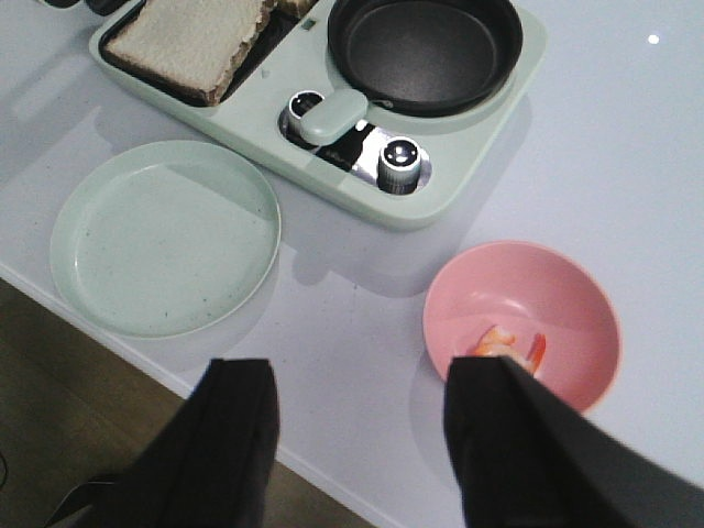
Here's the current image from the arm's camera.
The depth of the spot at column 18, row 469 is one thousand ninety-two millimetres.
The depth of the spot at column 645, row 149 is five hundred fourteen millimetres.
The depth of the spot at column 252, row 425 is ninety millimetres.
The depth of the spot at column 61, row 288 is four hundred twenty-two millimetres.
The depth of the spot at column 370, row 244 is four hundred sixty-five millimetres.
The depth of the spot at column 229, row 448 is eighty-four millimetres.
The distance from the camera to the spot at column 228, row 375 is one hundred four millimetres.
